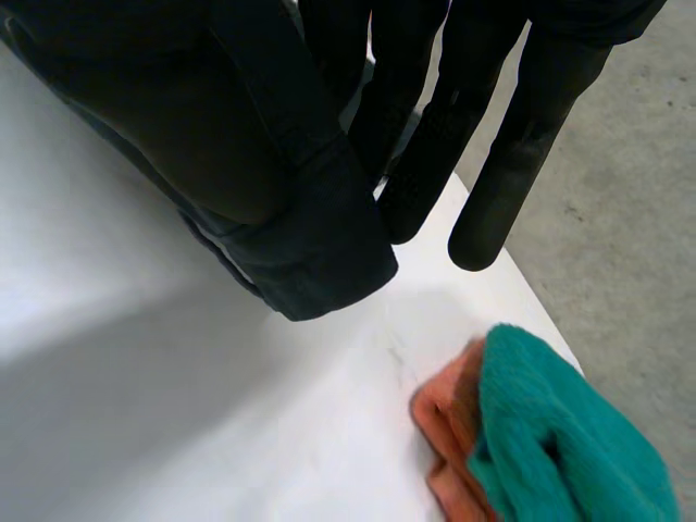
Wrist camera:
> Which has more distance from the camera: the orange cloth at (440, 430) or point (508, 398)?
Of point (508, 398) and the orange cloth at (440, 430), the one with the larger depth is the orange cloth at (440, 430).
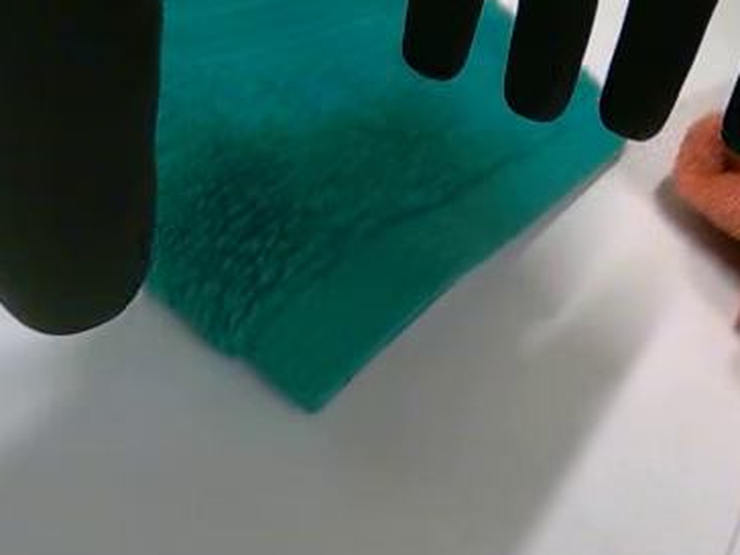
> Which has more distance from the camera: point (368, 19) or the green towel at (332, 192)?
Of the green towel at (332, 192) and point (368, 19), the one with the larger depth is point (368, 19).
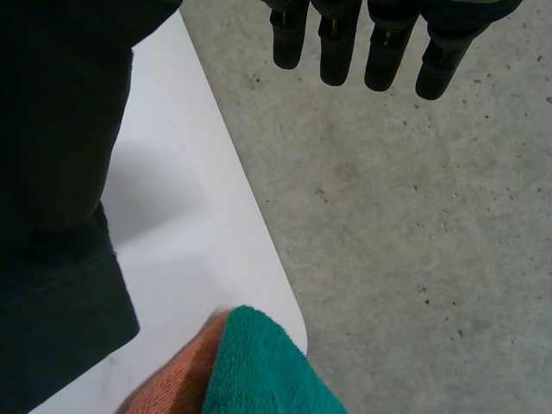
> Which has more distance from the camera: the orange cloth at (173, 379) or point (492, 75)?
Of point (492, 75) and the orange cloth at (173, 379), the one with the larger depth is point (492, 75).
